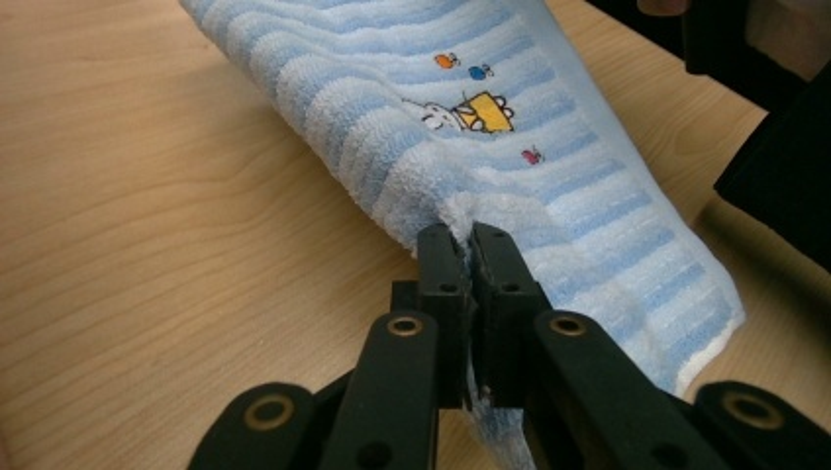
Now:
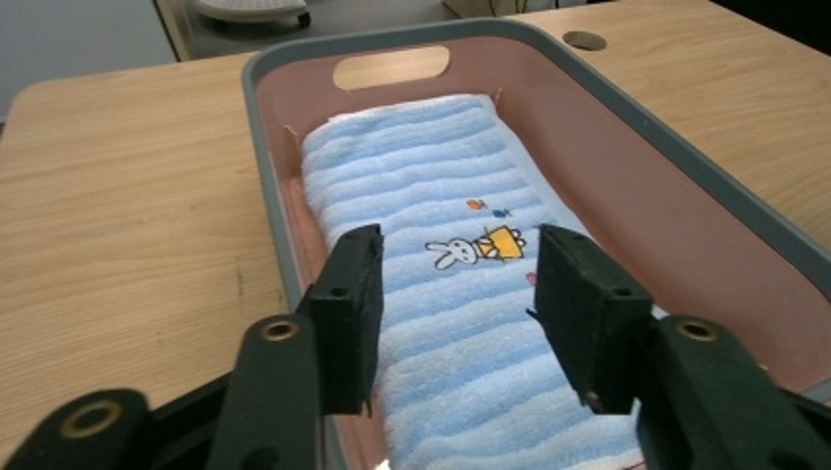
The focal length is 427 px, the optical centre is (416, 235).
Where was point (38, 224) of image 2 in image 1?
out of view
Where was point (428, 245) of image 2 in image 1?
moved
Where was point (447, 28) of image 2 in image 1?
out of view
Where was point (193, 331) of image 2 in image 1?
out of view
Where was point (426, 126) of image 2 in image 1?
out of view
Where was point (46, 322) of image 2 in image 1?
out of view
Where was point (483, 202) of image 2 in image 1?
moved
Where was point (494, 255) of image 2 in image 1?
moved
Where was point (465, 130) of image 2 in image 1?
out of view
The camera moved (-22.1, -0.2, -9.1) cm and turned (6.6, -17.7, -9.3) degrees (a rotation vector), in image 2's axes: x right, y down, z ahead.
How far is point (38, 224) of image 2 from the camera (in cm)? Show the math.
Match in image 1: out of view, so can't triangulate
Estimated depth ≈ 26.8 cm
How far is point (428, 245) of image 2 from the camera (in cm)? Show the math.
Match in image 1: it moved, so can't triangulate
Estimated depth ≈ 23.6 cm
